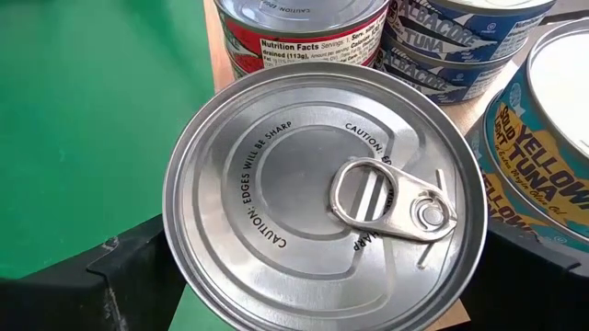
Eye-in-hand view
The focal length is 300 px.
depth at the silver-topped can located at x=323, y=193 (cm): 9.0
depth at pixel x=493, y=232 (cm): 7.7
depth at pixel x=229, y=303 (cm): 7.7
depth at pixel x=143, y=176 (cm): 32.5
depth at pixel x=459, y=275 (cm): 7.9
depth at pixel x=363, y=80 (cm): 10.1
